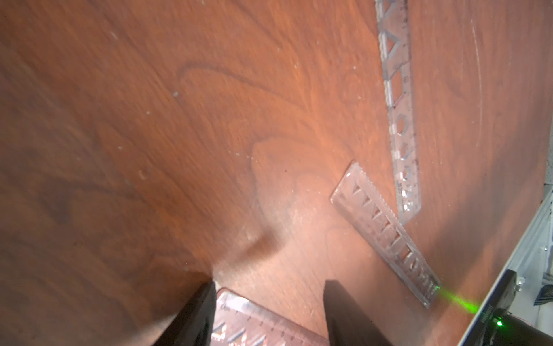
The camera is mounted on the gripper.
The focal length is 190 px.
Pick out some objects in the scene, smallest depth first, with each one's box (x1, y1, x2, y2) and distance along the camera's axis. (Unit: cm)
1. clear plastic ruler: [210, 288, 329, 346], 10.7 cm
2. clear plastic ruler: [376, 0, 421, 225], 12.1 cm
3. clear plastic ruler: [330, 162, 440, 308], 13.0 cm

